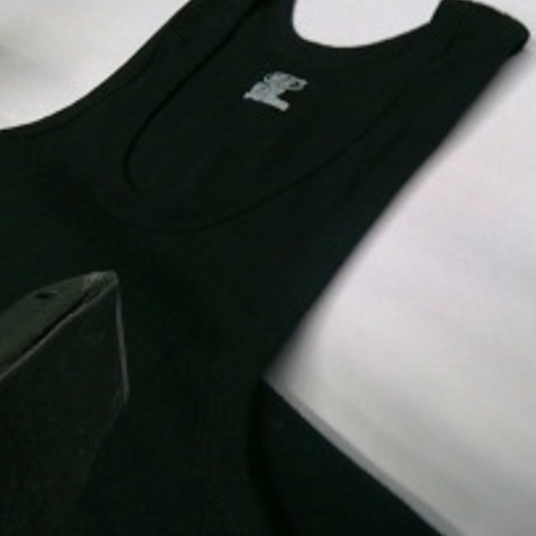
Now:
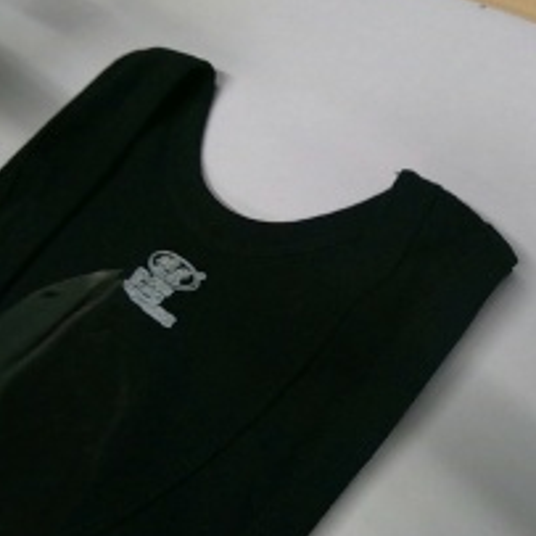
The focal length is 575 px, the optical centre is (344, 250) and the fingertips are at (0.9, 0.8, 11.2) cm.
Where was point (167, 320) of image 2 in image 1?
[283, 106]
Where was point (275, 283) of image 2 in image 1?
[358, 76]
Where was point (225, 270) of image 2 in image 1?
[320, 77]
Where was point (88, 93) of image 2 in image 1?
out of view
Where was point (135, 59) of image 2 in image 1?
out of view
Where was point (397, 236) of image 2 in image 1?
[441, 36]
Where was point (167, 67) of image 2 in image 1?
out of view
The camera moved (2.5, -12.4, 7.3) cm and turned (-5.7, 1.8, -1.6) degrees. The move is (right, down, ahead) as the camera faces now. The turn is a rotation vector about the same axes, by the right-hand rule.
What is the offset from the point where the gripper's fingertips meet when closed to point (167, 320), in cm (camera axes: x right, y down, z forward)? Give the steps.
Same point in image 1: (283, 106)
Lens distortion: small
Corrected for the turn = (283, 106) rotated by (5.7, -1.8, 1.6) degrees = (267, 41)
Shift in y = 41 - 320 = -279 px
Pixels from centre = 41 - 250 = -209 px
Depth = (focal length * move down - pixels from centre * move ahead) / shift = (575 * (-12.4) - (-209) * 7.3) / (-279) = (-7130 - (-1525.7)) / (-279) = -5604.3 / (-279) = 20.1 cm
Right of the camera = (x - centre x) * depth / focal length = (167 - 344) * 20.1 / 575 = -6.2 cm
Down from the camera = (y - centre y) * depth / focal length = (320 - 250) * 20.1 / 575 = 2.4 cm
Offset = (right, down, depth) - fingertips = (-6.2, 2.4, 20.1) - (0.9, 0.8, 11.2) = (-7.1, 1.6, 8.9) cm
Between the fingers? no
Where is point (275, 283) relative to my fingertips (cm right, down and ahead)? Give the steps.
Same point in image 1: (358, 76)
Lens distortion: small
Corrected for the turn = (358, 76) rotated by (5.7, -1.8, 1.6) degrees = (346, 12)
Shift in y = 12 - 283 = -271 px
Pixels from centre = 12 - 250 = -238 px
Depth = (focal length * move down - pixels from centre * move ahead) / shift = (575 * (-12.4) - (-238) * 7.3) / (-271) = (-7130 - (-1737.4)) / (-271) = -5392.6 / (-271) = 19.9 cm
Right of the camera = (x - centre x) * depth / focal length = (275 - 344) * 19.9 / 575 = -2.4 cm
Down from the camera = (y - centre y) * depth / focal length = (283 - 250) * 19.9 / 575 = 1.1 cm
Offset = (right, down, depth) - fingertips = (-2.4, 1.1, 19.9) - (0.9, 0.8, 11.2) = (-3.3, 0.3, 8.7) cm
Between the fingers? no
